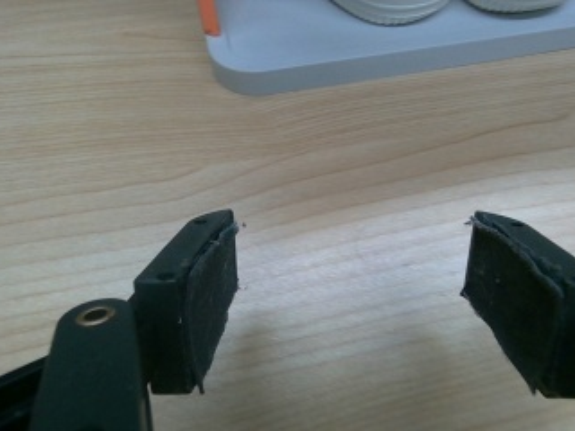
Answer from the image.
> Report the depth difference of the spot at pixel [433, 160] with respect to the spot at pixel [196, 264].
7.6cm
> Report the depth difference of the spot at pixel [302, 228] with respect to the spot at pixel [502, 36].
-4.0cm
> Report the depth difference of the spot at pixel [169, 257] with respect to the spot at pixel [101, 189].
-7.4cm
